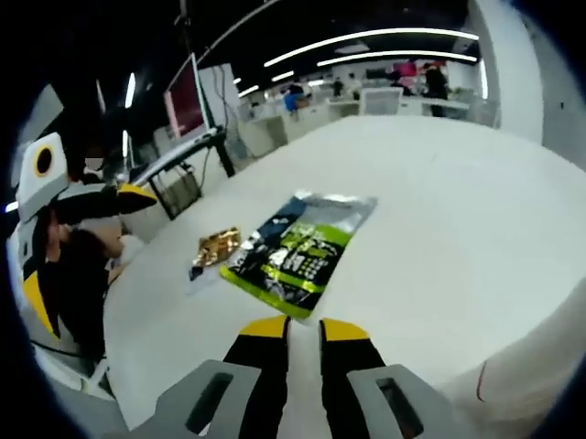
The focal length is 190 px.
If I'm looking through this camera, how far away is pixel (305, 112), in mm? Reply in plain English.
From the lens, pixel (305, 112) is about 2219 mm away.

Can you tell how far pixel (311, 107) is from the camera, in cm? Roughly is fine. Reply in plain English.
In camera coordinates, pixel (311, 107) has a depth of 213 cm.

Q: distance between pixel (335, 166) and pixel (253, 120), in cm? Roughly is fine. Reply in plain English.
The real-world distance between pixel (335, 166) and pixel (253, 120) is approximately 339 cm.

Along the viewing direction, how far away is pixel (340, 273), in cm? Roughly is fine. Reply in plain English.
The z-distance from the camera to pixel (340, 273) is 15 cm.

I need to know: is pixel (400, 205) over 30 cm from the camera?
no

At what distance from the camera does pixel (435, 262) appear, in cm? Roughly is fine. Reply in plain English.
In this image, the depth of pixel (435, 262) is roughly 13 cm.

